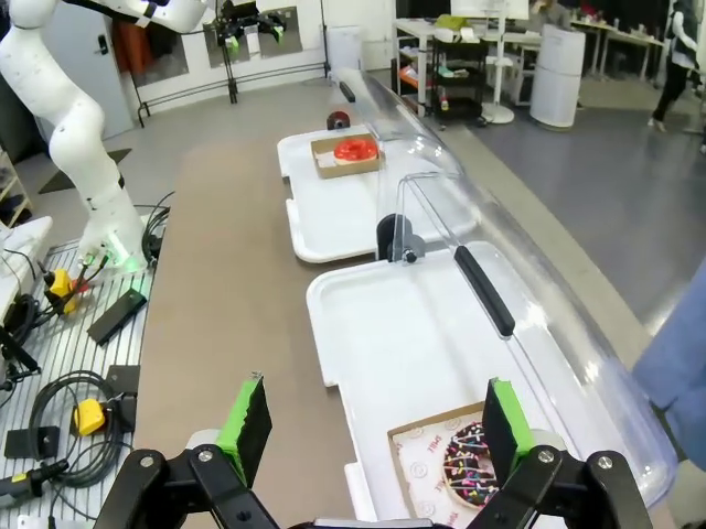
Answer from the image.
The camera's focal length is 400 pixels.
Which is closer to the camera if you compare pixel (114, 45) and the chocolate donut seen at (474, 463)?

The chocolate donut seen at (474, 463)

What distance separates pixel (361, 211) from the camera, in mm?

698 millimeters

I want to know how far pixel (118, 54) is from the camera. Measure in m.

2.99 meters

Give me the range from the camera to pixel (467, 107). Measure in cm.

276 centimeters

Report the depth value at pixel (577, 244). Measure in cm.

186 centimeters

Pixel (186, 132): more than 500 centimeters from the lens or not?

No

